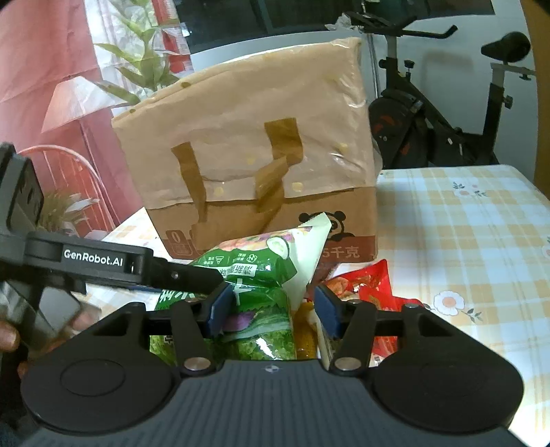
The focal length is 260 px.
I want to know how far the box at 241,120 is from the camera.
Approx. 0.210 m
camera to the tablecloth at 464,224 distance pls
Approx. 0.253 m
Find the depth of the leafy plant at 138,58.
Approx. 0.585 m
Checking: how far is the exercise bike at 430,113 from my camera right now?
Approx. 0.932 m
